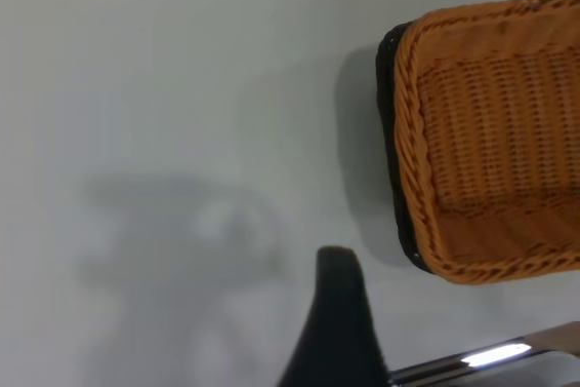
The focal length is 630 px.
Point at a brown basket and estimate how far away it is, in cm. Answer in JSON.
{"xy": [488, 94], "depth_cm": 54.9}
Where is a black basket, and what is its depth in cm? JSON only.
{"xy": [385, 61], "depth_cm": 53.1}
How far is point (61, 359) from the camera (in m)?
0.543
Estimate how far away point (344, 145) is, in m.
0.580
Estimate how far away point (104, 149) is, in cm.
56.0
